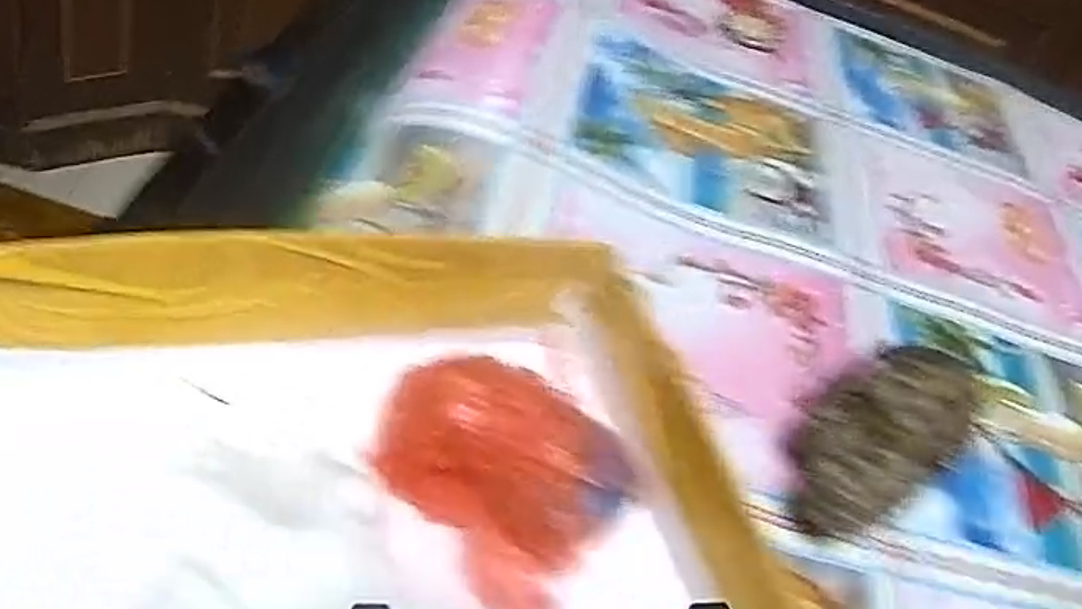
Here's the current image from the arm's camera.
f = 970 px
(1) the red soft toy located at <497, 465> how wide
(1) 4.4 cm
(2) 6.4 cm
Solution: 2
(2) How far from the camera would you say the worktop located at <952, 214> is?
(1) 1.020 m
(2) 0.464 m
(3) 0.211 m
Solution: 2
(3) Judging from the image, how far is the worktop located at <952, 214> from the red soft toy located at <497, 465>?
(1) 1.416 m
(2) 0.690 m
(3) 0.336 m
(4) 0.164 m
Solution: 3
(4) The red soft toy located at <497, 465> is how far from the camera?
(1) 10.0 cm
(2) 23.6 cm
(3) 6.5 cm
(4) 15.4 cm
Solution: 2
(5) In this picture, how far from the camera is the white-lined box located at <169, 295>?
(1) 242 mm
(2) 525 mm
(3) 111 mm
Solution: 1
